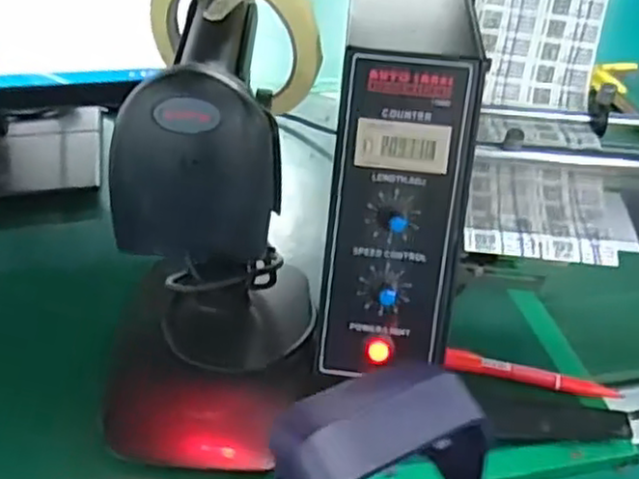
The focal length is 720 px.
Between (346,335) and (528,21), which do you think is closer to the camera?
(346,335)

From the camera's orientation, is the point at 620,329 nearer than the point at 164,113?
No

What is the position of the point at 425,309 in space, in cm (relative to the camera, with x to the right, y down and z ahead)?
(5.8, 3.8, 39.5)

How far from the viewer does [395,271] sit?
39.1 centimetres

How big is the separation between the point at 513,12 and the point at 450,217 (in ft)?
0.485

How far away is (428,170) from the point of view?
37.1 centimetres

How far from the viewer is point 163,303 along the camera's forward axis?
1.565 ft

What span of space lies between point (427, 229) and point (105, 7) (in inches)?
12.79

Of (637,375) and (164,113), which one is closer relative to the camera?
(164,113)

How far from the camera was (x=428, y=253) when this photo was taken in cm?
38.7

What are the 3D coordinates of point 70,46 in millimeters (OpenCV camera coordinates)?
(-200, -155, 566)

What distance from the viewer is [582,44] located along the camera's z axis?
44.8cm

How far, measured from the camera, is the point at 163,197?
0.954 feet

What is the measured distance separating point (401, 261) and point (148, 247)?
0.146 m

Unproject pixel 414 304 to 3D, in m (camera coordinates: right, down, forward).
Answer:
(0.052, 0.035, 0.395)

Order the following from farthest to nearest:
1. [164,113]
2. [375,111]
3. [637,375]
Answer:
[637,375] > [375,111] > [164,113]

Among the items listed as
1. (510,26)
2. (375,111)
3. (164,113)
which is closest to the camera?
(164,113)

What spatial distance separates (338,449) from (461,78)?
8.04 inches

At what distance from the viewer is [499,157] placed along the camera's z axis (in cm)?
41.6

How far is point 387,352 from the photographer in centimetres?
40.0

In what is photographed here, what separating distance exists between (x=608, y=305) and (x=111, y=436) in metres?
0.373

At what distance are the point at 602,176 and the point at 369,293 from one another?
15.3 cm

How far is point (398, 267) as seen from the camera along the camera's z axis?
0.390 metres
